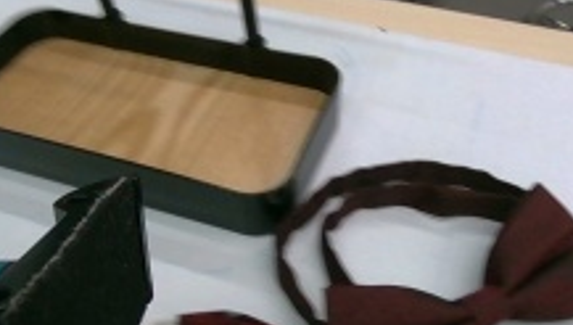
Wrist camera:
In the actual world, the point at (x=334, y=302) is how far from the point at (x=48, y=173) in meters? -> 0.161 m.
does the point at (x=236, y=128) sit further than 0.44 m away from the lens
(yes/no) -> No.
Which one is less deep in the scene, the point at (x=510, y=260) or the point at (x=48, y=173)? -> The point at (x=510, y=260).
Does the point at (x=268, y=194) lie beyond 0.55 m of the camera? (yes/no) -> No.
